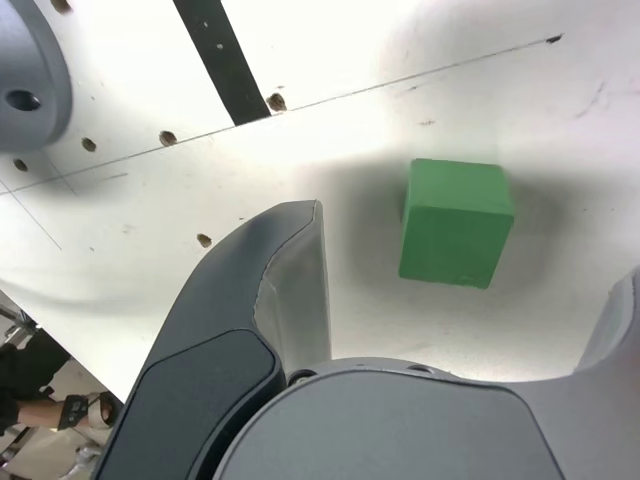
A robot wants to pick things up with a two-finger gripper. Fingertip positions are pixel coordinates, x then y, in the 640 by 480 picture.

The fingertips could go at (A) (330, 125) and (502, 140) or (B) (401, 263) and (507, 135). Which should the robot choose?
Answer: B

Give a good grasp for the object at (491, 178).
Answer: [[374, 194], [522, 227]]

